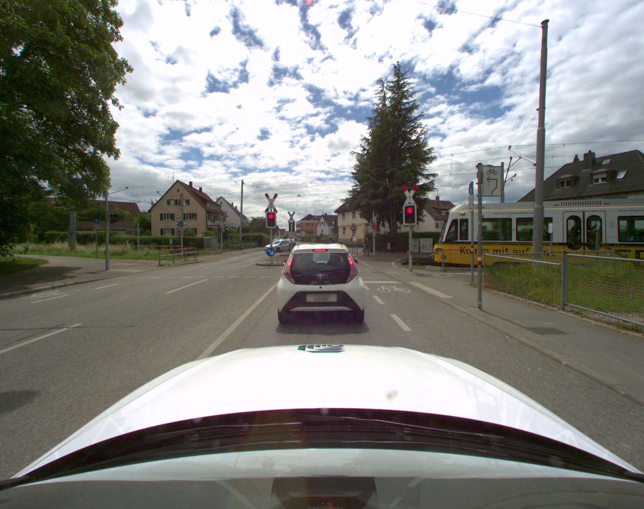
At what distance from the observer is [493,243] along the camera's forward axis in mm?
14928

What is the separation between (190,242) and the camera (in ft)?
111

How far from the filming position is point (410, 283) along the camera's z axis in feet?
32.9

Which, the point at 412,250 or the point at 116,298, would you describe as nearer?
the point at 116,298

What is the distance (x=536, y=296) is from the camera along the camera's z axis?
6642 mm

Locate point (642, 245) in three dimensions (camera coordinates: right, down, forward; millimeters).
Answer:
(14278, -401, 12788)

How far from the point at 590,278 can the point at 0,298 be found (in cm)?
1658

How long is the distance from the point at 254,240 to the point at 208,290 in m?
46.8

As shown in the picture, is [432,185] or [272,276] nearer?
[272,276]

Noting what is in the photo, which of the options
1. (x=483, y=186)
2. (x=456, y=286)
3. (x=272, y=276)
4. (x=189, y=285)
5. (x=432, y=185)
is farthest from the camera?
(x=432, y=185)

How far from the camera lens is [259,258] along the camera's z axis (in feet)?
79.4

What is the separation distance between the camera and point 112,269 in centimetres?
1442

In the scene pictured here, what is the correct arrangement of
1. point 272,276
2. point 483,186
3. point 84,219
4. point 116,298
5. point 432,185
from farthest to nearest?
point 84,219, point 432,185, point 272,276, point 116,298, point 483,186

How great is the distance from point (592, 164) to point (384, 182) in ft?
83.1

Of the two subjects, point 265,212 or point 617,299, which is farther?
point 265,212

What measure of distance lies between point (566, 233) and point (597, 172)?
79.8 feet

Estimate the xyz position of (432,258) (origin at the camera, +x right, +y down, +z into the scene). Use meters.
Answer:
(6.37, 0.17, 16.43)

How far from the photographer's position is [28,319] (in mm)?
5659

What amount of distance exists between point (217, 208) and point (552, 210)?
63576 millimetres

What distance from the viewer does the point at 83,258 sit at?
68.2 feet

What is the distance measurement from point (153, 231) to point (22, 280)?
47.6m

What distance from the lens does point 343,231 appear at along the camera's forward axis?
56.8 metres

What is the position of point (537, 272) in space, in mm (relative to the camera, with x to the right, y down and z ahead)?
(5024, 392, 6677)
